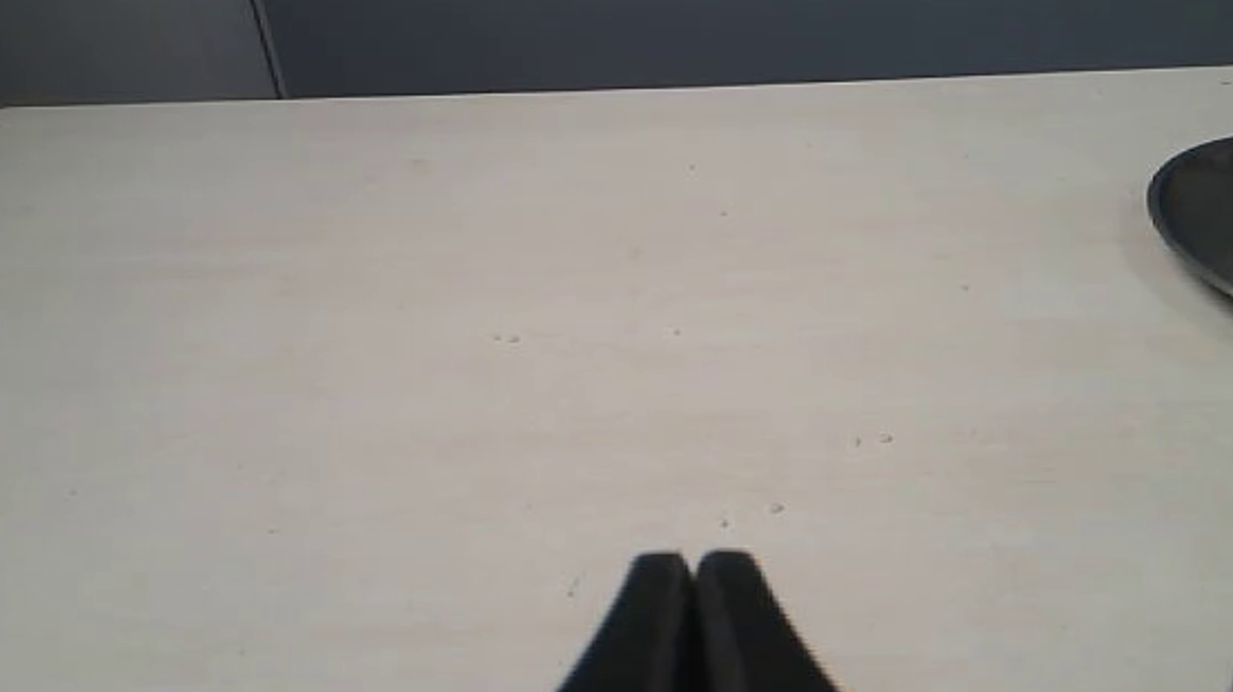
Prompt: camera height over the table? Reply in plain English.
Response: The camera is at 0.260 m.

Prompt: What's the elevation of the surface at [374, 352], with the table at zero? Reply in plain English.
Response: Its height is 0.000 m.

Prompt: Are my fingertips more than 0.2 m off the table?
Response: No

